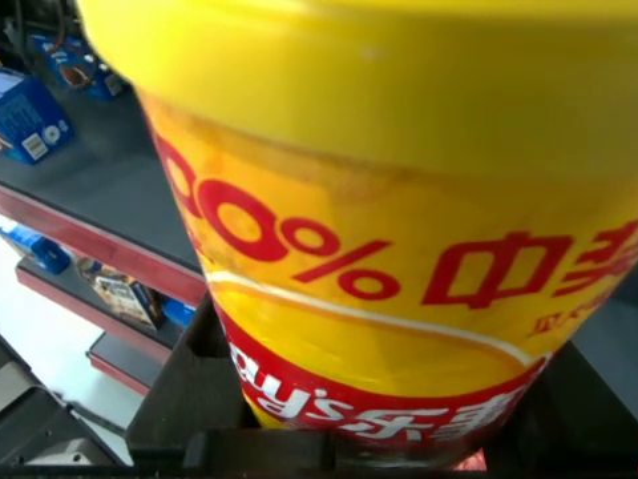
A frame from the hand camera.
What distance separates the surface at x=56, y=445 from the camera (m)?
It's roughly 0.468 metres from the lens.
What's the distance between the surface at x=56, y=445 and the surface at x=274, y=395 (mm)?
~516 millimetres
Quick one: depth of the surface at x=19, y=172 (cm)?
It's 61.7 centimetres away.
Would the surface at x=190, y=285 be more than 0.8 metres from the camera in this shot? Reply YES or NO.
NO.
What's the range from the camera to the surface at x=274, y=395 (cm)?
Depth: 7.5 centimetres.
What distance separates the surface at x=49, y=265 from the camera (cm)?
About 104.1 centimetres.
